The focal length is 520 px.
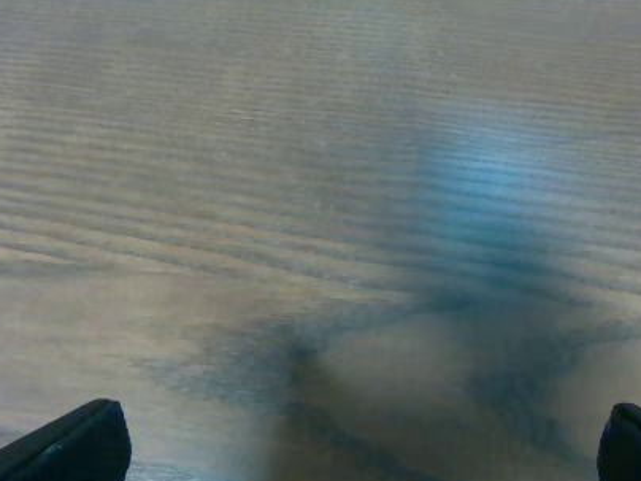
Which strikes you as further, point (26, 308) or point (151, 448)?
point (26, 308)

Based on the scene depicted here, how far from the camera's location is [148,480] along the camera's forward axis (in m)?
0.179

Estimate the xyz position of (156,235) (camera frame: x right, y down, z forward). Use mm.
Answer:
(-67, -2, 218)

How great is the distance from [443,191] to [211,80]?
0.404 feet

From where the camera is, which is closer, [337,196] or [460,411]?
[460,411]

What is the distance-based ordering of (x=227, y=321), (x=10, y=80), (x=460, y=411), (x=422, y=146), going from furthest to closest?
(x=10, y=80) → (x=422, y=146) → (x=227, y=321) → (x=460, y=411)

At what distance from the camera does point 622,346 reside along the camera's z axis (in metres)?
0.183

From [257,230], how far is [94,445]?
13.3 cm

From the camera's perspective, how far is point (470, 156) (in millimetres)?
223

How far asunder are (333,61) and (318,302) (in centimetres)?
12.3

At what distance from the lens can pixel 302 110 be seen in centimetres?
24.0

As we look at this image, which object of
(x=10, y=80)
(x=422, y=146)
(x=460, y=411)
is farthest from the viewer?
(x=10, y=80)

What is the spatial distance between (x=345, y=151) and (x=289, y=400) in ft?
0.355

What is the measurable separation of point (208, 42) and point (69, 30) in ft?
0.241

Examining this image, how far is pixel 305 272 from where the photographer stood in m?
0.206

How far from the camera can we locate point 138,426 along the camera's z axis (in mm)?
187

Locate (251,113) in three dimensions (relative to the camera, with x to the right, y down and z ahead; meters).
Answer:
(-0.031, -0.059, 0.241)

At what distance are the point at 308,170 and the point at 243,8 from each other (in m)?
0.106

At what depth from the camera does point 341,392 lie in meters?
0.185

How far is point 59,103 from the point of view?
0.827 feet

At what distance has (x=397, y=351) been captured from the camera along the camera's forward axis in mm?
190

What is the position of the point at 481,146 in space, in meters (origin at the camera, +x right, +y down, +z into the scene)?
(0.072, -0.042, 0.225)
